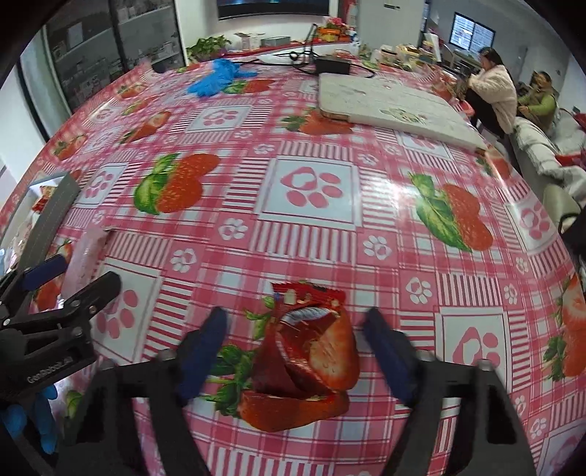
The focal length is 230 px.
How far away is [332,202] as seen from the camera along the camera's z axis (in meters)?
0.159

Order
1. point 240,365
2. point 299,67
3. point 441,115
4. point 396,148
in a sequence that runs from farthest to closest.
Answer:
point 299,67
point 441,115
point 396,148
point 240,365

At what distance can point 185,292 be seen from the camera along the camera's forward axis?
12.5cm

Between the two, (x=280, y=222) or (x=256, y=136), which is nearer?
(x=280, y=222)

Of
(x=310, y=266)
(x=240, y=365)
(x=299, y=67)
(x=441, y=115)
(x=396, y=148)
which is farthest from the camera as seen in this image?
(x=299, y=67)

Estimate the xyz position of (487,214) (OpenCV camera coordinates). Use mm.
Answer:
(186, -35, 158)

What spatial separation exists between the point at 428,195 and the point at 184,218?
0.649ft

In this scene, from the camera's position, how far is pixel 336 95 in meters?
0.243

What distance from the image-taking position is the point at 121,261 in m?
0.135

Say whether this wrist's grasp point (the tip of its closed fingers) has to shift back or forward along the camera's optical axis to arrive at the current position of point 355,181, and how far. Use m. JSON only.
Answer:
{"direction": "forward", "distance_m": 0.041}

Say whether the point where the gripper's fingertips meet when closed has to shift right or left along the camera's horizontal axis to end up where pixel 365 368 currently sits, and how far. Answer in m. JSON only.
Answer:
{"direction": "right", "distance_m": 0.036}

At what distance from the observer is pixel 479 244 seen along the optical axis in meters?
0.141

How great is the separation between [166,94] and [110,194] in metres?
0.301

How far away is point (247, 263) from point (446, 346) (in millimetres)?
135

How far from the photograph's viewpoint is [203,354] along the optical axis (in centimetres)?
8.0

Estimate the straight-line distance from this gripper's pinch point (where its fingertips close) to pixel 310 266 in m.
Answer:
0.029

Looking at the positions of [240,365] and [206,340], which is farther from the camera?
[240,365]

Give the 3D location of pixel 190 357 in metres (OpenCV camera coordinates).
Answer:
(-0.038, 0.039, 0.070)

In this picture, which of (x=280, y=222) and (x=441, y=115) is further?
(x=441, y=115)

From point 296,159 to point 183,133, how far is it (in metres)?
0.152

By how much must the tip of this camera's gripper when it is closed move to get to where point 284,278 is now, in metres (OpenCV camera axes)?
(-0.008, -0.020, 0.001)

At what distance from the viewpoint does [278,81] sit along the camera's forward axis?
300 mm

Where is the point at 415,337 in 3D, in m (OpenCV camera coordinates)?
(0.070, 0.051, 0.111)

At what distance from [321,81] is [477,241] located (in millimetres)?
304

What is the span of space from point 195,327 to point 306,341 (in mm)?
67

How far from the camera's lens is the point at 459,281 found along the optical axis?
0.415 feet

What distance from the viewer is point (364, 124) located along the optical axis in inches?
8.76
